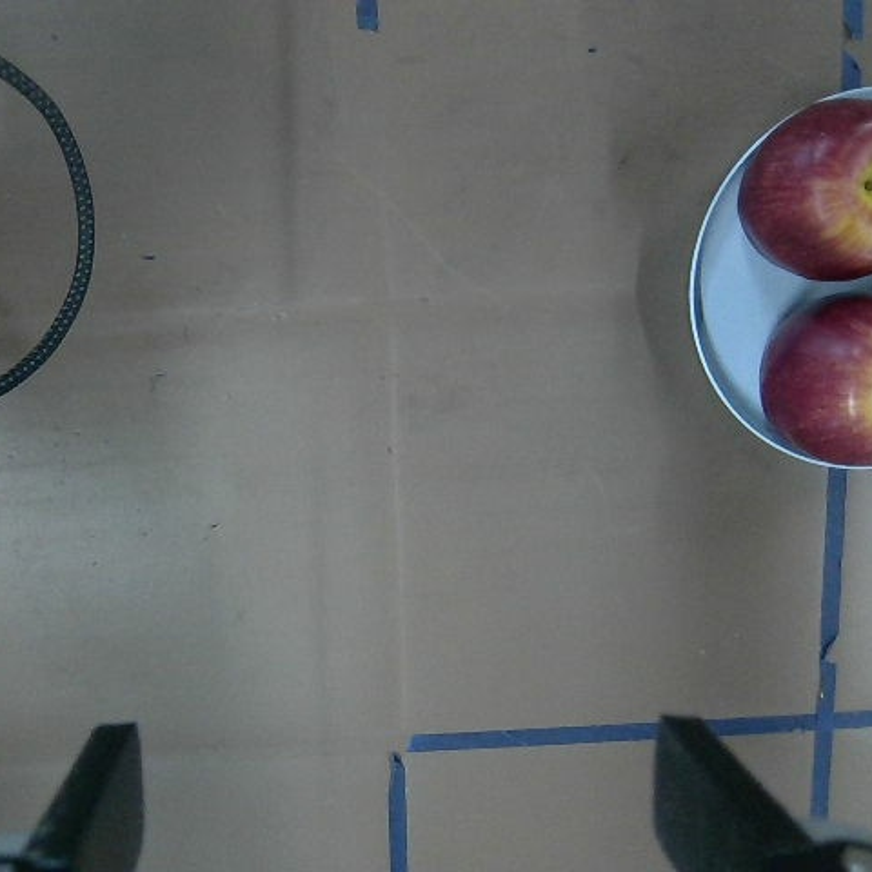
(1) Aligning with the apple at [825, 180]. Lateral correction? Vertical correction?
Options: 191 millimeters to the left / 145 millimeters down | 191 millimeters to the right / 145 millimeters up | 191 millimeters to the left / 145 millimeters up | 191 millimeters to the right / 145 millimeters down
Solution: 191 millimeters to the right / 145 millimeters up
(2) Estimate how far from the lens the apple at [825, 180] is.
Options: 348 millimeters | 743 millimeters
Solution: 348 millimeters
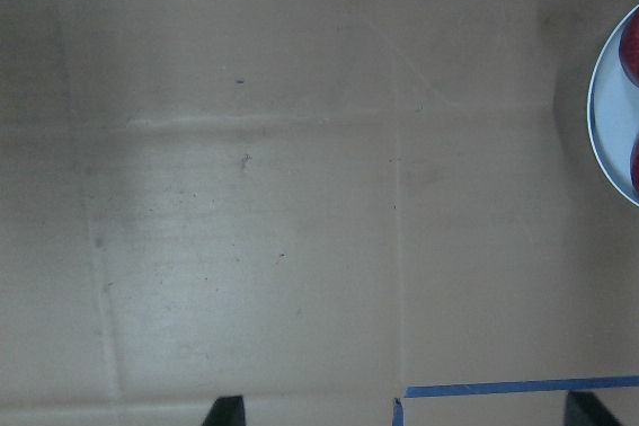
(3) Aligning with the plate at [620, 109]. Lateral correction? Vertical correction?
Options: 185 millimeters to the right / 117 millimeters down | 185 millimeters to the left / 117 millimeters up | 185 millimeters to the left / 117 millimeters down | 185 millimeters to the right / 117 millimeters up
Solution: 185 millimeters to the right / 117 millimeters up
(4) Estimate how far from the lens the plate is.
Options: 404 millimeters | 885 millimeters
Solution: 404 millimeters
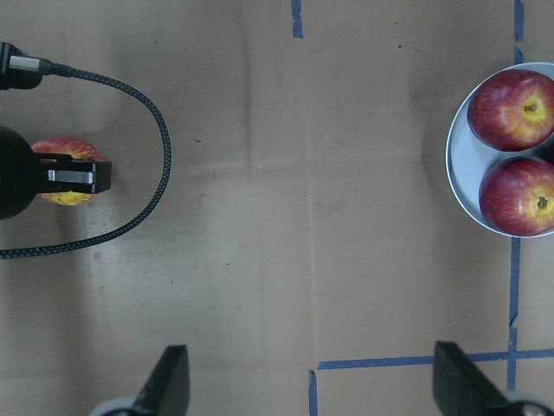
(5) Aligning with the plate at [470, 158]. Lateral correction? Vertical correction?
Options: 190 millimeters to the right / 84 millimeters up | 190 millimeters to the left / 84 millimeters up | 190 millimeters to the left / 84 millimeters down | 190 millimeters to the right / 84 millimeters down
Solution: 190 millimeters to the right / 84 millimeters up
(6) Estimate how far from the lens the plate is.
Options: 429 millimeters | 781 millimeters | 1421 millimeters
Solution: 429 millimeters
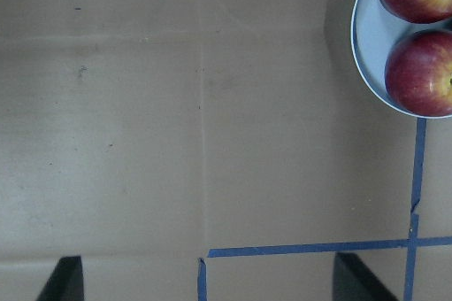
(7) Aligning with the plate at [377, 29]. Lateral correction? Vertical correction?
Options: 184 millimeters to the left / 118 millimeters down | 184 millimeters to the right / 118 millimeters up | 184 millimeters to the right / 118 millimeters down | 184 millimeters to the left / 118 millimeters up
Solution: 184 millimeters to the right / 118 millimeters up
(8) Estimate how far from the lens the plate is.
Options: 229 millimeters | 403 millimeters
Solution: 403 millimeters
